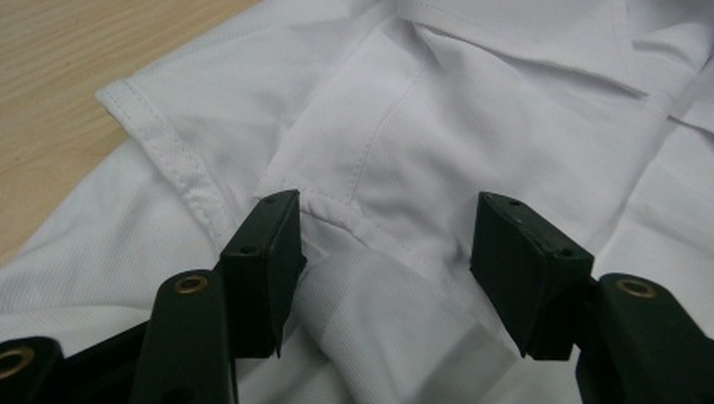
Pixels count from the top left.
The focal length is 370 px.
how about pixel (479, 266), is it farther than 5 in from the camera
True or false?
False.
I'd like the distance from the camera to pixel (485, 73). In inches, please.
About 5.0 in.
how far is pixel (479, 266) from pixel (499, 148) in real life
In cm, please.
About 4.0 cm.
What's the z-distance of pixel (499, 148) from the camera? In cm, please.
About 11.2 cm.
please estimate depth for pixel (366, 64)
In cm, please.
About 14.2 cm.
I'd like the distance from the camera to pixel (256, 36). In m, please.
About 0.135 m.
